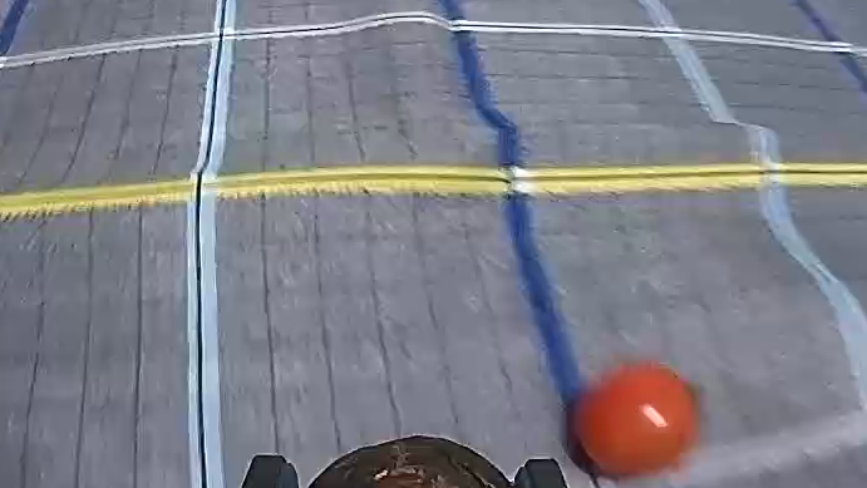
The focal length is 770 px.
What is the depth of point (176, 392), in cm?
20.8
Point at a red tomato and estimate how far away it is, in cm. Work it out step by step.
Location: (638, 417)
Edge pixels: (626, 364), (644, 473)
Span in the image = √((644 - 626)² + (473 - 364)²) = 110 px
Physical span ≈ 2.8 cm
Depth = focal length · physical span / span in the image = 770 · 2.8 / 110 = 19.6 cm
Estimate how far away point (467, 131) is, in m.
0.275
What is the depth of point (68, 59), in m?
0.300
